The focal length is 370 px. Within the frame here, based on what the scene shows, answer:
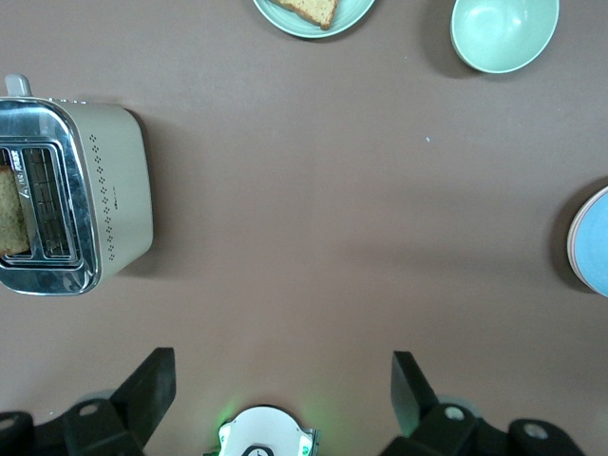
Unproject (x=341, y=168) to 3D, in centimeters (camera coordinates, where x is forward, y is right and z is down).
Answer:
(59.2, 5.5, -10.2)

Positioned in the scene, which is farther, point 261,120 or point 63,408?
point 63,408

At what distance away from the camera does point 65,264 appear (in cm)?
48.3

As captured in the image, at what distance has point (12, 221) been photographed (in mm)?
465

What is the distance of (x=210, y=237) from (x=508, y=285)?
1.706 ft

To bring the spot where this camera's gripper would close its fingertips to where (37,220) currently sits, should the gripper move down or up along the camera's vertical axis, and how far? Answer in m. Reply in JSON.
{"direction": "up", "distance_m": 0.077}

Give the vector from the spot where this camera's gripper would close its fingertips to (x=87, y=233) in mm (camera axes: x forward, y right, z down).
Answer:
(304, -270, -61)

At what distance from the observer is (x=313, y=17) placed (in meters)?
0.523

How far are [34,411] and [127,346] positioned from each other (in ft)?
0.891

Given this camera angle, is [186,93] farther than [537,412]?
No

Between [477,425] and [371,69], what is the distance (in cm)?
54.1

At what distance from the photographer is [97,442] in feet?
0.296

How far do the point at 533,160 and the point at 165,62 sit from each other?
0.592 meters

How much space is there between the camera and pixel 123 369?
0.718 meters

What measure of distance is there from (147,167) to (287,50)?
293 millimetres

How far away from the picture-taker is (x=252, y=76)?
56.3 centimetres

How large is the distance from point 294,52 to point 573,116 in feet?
1.417

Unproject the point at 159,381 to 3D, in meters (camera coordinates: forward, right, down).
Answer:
(0.137, -0.055, 0.056)

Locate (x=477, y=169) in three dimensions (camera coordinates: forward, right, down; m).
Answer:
(0.581, 0.270, -0.099)

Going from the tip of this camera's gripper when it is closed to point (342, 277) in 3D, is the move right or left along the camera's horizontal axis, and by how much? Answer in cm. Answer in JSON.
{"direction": "right", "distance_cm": 7.2}

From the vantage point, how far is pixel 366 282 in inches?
25.25

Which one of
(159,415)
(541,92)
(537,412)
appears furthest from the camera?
(537,412)

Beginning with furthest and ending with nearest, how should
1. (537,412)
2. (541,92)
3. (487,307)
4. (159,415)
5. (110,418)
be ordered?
(537,412) → (487,307) → (541,92) → (159,415) → (110,418)

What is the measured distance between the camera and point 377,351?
2.217 ft

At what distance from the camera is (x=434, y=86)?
553 mm

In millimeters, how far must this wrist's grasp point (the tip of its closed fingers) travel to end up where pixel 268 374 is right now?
582

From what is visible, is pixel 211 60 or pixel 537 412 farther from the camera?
pixel 537 412
